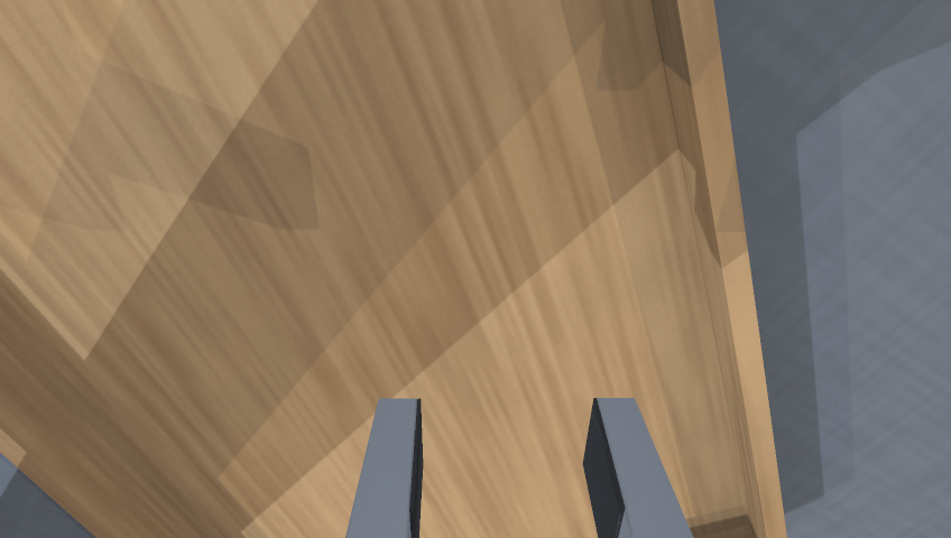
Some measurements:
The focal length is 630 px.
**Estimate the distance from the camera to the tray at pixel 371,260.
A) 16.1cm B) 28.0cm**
A

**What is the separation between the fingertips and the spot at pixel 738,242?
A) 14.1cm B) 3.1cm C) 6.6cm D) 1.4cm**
C

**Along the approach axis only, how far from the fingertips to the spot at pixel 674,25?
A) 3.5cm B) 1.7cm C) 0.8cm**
A

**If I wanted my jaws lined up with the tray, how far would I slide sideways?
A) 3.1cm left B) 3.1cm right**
A

